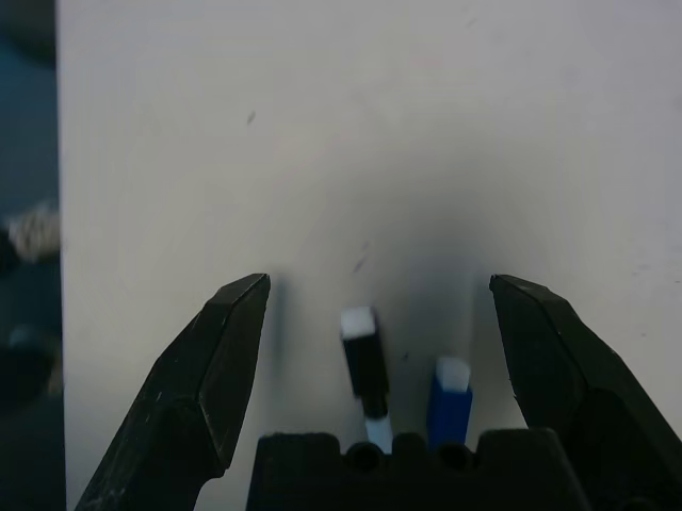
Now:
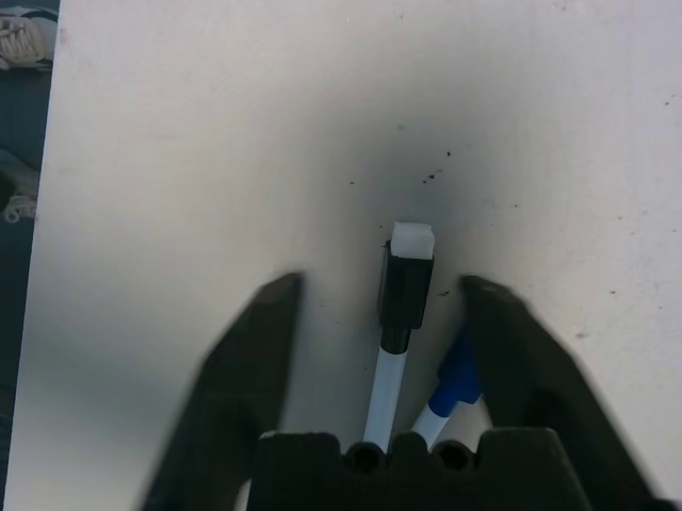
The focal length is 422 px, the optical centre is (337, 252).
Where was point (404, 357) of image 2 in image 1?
[387, 418]
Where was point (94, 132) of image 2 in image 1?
[91, 304]
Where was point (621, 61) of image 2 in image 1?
[453, 146]
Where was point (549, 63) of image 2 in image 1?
[401, 163]
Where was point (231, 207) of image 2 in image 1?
hidden
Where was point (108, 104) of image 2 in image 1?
[97, 281]
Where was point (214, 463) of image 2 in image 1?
on the gripper
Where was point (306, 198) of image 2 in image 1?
hidden
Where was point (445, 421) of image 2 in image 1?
hidden
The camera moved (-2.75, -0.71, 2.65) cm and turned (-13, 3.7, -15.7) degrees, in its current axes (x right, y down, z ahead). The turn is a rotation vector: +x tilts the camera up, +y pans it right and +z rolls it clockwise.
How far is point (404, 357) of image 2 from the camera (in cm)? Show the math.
In image 1: (387, 418)
Lens distortion: small
With the camera's turn undone = (387, 418) rotated by (13, -3.7, 15.7) degrees = (326, 319)
Parallax in x = 326 − 404 = -78 px
Pixels from centre = 326 − 337 = -11 px
Depth = (focal length × move right − pixels from centre × move ahead) ÷ parallax = (422 × (-2.75) − (-11) × 2.65) ÷ (-78) = (-1160.5 − (-29.15)) ÷ (-78) = -1131.35 ÷ (-78) = 14.5 cm
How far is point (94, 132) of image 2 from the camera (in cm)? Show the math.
In image 1: (91, 304)
Lens distortion: small
With the camera's turn undone = (91, 304) rotated by (13, -3.7, 15.7) degrees = (57, 133)
Parallax in x = 57 − 94 = -37 px
Pixels from centre = 57 − 337 = -280 px
Depth = (focal length × move right − pixels from centre × move ahead) ÷ parallax = (422 × (-2.75) − (-280) × 2.65) ÷ (-37) = (-1160.5 − (-742)) ÷ (-37) = -418.5 ÷ (-37) = 11.3 cm
